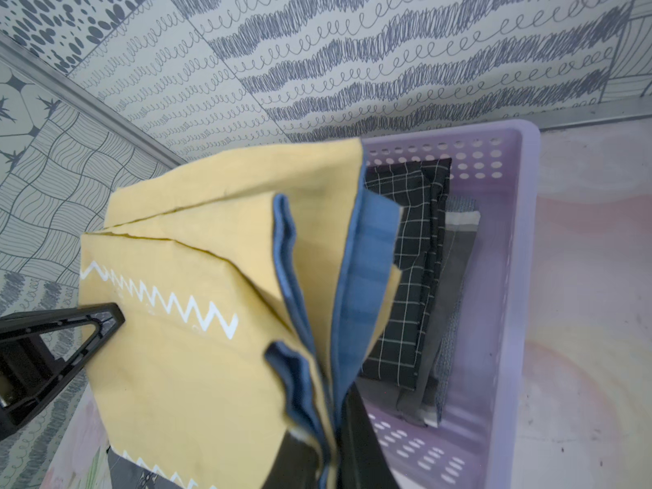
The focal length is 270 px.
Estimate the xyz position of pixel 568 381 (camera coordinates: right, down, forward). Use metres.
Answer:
(0.189, 0.100, 0.215)

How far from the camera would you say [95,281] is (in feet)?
0.731

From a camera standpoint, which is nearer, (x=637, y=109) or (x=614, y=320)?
(x=614, y=320)

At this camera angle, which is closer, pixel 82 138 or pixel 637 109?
pixel 637 109

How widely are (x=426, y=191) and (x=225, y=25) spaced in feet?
0.989

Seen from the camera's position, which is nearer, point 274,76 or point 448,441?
point 448,441

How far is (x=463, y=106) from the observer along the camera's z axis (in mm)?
336

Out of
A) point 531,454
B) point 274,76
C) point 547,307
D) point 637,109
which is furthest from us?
point 274,76

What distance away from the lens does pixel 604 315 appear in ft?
0.717

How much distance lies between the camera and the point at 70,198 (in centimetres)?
55.9

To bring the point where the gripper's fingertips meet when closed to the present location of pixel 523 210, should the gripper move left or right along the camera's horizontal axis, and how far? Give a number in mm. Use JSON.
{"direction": "right", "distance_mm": 141}

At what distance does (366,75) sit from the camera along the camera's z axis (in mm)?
334

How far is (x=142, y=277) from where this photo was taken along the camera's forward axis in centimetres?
17.0

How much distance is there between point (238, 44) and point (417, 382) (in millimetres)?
409

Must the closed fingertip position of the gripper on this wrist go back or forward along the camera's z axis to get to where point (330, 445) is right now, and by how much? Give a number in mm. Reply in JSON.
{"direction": "back", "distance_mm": 23}

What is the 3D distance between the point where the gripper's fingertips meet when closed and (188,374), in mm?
114

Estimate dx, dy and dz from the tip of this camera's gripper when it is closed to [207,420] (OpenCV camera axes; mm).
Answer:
(-69, 46, 63)

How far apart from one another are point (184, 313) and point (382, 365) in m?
0.167

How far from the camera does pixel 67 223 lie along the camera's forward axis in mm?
559

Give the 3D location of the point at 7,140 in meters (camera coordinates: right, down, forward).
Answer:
(-0.569, -0.173, 0.484)

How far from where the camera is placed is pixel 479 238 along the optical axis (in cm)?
28.2

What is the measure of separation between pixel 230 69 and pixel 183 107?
0.568 ft

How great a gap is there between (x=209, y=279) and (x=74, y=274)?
0.662 meters

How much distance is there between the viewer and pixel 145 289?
0.174 meters

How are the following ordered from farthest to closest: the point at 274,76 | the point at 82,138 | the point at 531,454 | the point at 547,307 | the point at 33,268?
1. the point at 82,138
2. the point at 33,268
3. the point at 274,76
4. the point at 547,307
5. the point at 531,454

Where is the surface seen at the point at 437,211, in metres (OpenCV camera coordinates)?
(0.112, -0.031, 0.275)

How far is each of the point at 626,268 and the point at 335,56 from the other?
340mm
